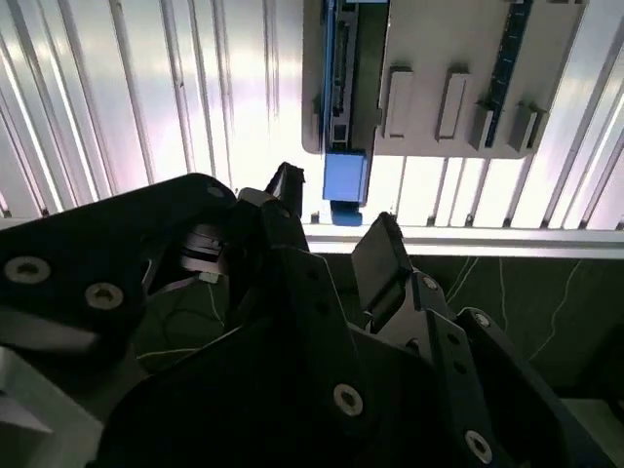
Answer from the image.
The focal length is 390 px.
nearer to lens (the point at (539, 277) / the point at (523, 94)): The point at (523, 94)
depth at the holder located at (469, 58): 30.4 cm
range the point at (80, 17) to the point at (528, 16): 33.3 cm
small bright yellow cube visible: Nope
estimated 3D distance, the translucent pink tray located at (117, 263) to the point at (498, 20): Not in the image
